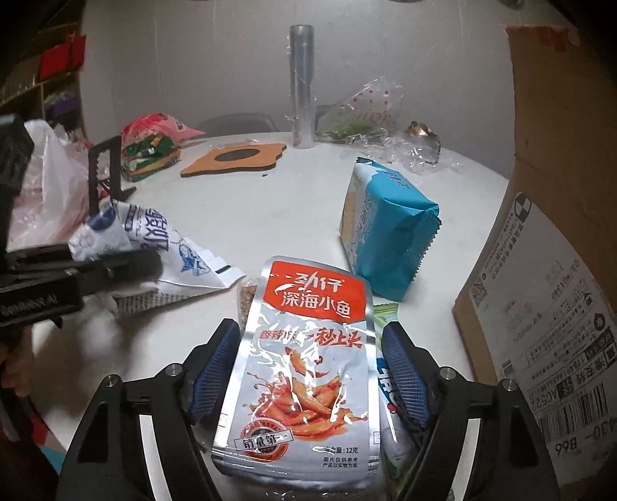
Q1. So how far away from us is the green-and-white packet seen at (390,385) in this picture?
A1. 100 millimetres

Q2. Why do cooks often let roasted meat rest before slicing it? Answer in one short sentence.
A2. Resting helps the meat keep more of its juices when it is cut.

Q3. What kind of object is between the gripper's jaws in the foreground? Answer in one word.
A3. Packet

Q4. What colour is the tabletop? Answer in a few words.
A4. White

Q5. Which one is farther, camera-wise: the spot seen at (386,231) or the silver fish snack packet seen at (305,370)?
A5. the spot seen at (386,231)

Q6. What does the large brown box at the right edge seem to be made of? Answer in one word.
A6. Cardboard

